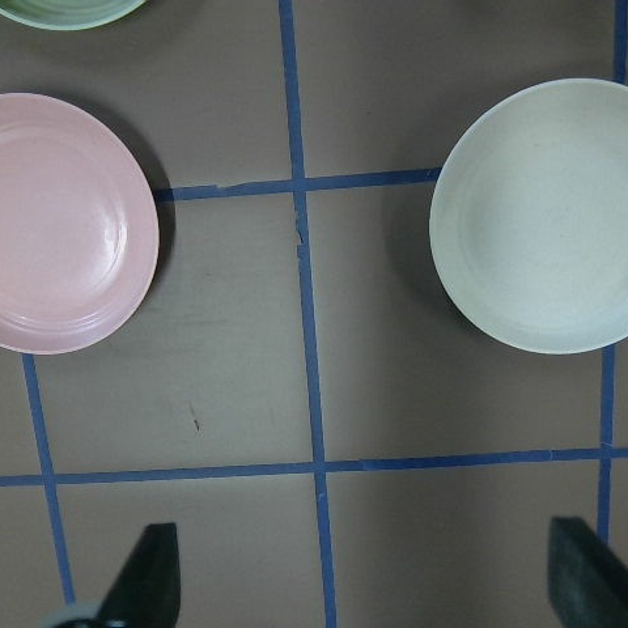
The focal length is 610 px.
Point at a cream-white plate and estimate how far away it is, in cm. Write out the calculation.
Location: (568, 213)
Edge pixels: (569, 79), (569, 353)
Size in the image = 353 - 79 = 274 px
Real size ≈ 19.8 cm
Depth = focal length × real size / size in the image = 610 × 19.8 / 274 = 44.1 cm
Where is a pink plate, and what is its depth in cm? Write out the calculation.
Location: (33, 219)
Edge pixels: (32, 94), (32, 353)
Size in the image = 353 - 94 = 259 px
Real size ≈ 19.9 cm
Depth = focal length × real size / size in the image = 610 × 19.9 / 259 = 46.9 cm
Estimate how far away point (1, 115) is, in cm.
45.5
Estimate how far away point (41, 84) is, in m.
0.464
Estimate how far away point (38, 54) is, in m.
0.459
